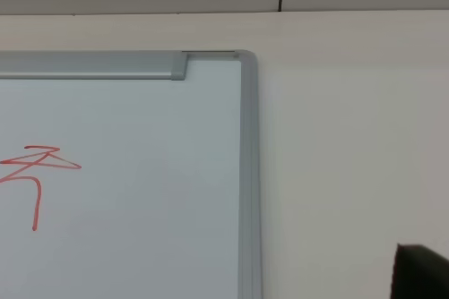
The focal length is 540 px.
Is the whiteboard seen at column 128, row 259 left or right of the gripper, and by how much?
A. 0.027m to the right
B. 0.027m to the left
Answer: B
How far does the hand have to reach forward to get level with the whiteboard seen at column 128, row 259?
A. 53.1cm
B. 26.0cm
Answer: B
